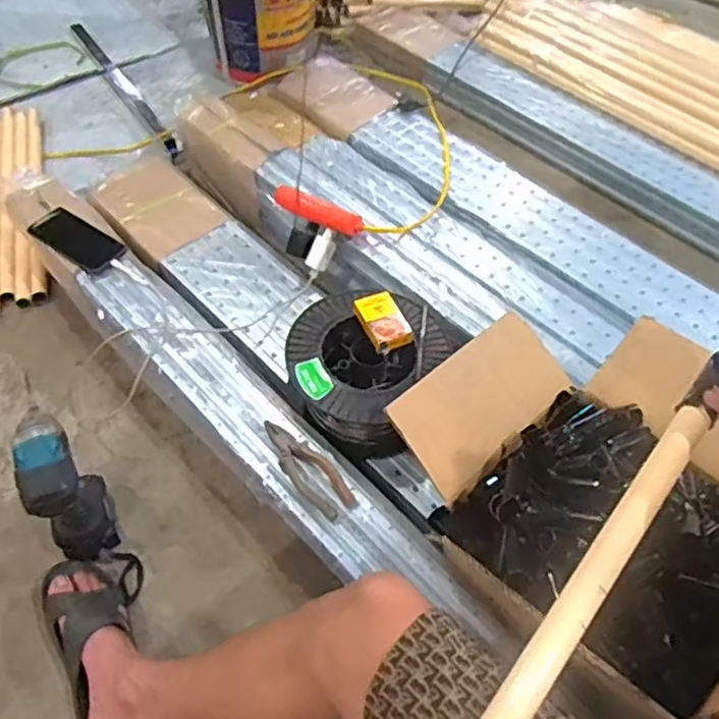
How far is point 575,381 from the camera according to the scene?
38.48 inches

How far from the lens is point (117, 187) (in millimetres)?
1278

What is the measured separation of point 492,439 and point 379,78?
3.497 feet

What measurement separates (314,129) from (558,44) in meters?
0.635

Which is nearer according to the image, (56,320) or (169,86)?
(56,320)

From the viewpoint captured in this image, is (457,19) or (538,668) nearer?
(538,668)

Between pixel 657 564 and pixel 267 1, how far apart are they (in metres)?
1.354

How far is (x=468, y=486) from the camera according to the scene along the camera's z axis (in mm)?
823

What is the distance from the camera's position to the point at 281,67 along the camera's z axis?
1.626 m

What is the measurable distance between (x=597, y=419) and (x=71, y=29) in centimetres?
161.3

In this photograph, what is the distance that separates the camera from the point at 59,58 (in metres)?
1.614

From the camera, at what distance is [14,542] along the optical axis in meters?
0.991

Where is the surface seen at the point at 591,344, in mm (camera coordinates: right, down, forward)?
(391, -25, 1118)

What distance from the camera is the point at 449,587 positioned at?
0.808 meters

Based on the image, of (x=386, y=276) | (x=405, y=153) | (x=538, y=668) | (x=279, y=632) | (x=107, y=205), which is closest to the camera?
(x=538, y=668)

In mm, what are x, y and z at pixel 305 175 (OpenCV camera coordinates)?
(-102, -342, 1234)

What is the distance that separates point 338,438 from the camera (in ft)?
3.241

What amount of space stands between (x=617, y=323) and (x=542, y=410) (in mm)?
378

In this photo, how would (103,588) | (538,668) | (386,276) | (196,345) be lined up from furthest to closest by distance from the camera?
(386,276) → (196,345) → (103,588) → (538,668)

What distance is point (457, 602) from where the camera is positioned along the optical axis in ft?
2.601

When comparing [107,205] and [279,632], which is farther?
[107,205]

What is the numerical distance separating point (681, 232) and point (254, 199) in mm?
886

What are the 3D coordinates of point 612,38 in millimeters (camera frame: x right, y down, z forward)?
(608, -772, 1591)
